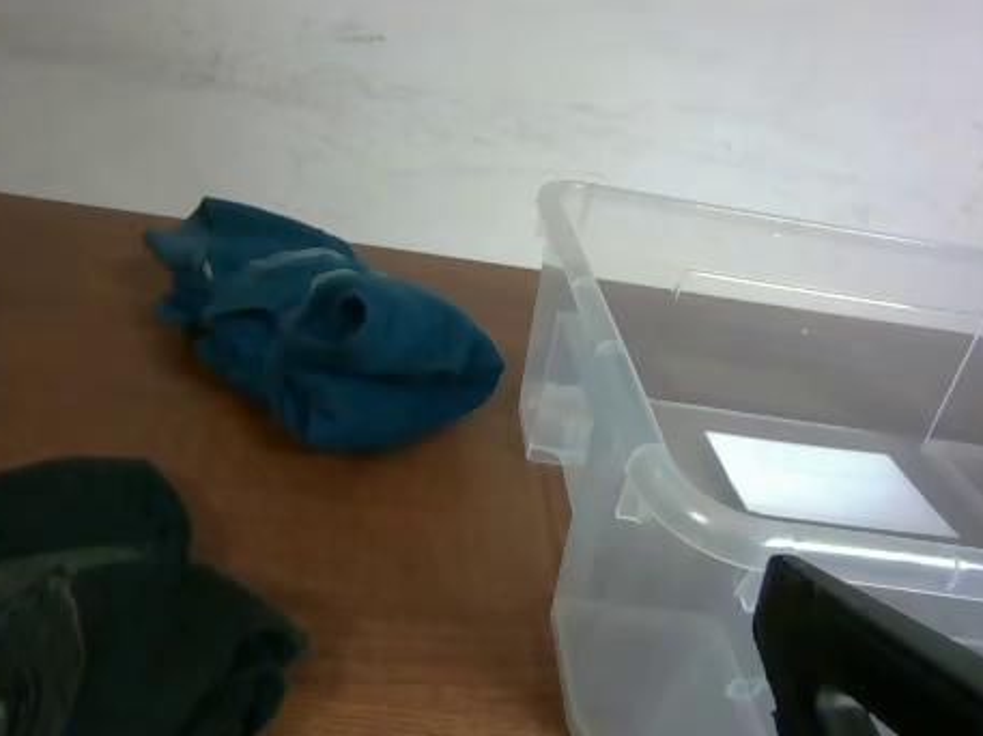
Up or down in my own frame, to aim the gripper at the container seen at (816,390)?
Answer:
down
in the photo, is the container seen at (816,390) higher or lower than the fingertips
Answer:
higher
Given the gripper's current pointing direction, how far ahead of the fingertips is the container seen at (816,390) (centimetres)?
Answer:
32.5 centimetres
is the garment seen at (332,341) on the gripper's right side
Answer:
nope
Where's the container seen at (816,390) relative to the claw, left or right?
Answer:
right
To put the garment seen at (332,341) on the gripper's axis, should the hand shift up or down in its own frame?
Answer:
down
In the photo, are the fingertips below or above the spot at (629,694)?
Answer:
above
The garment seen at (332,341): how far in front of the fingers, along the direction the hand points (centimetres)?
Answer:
26.0 centimetres
